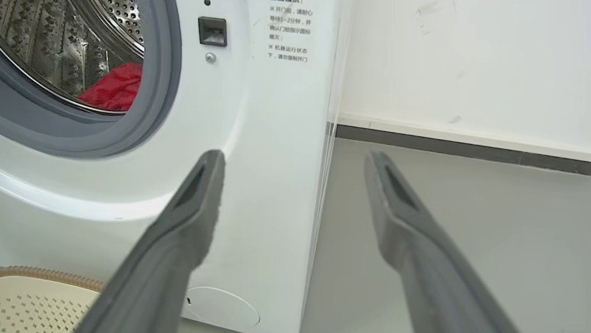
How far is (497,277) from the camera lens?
0.67m

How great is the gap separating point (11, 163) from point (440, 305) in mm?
537

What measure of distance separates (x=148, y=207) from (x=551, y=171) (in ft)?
3.24

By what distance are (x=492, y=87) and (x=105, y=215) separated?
0.84 metres

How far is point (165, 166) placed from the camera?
1.260 feet

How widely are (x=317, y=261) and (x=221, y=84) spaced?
1.557 ft

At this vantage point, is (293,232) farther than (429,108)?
No

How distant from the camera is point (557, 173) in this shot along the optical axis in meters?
0.92

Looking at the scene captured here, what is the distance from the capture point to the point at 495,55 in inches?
30.73

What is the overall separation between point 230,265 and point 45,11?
57.8 cm

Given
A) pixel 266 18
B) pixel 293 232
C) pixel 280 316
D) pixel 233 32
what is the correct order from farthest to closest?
pixel 280 316
pixel 293 232
pixel 233 32
pixel 266 18

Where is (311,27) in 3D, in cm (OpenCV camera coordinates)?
(1.1, -9.7, 23.9)

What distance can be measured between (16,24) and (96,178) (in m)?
0.36

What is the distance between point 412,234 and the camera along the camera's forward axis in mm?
83

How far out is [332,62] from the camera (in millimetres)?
255

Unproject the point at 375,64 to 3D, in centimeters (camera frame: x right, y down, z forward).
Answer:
(19.7, -25.2, 85.8)

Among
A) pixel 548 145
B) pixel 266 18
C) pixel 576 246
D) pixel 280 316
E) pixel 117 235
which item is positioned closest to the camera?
pixel 266 18

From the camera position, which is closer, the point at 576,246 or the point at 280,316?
the point at 280,316

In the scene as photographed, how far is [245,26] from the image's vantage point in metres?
0.26

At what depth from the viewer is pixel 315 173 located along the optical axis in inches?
12.67

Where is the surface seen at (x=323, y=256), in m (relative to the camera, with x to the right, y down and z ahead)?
(0.055, 0.173, 0.701)

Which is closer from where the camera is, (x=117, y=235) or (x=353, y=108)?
(x=117, y=235)

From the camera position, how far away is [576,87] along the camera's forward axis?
0.79 m
